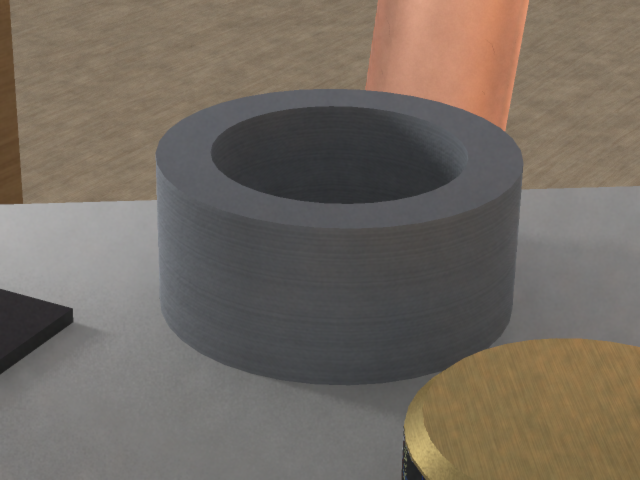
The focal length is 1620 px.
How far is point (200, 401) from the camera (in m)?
0.44
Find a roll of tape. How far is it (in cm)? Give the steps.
Location: (337, 260)
Opposite edges: (158, 236), (517, 236)
Apparent size = 517 - 158 = 359 px
Physical size: about 10.4 cm
Depth = focal length * physical size / apparent size = 1620 * 10.4 / 359 = 46.9 cm
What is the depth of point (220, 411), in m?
0.44
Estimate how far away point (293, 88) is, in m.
4.16
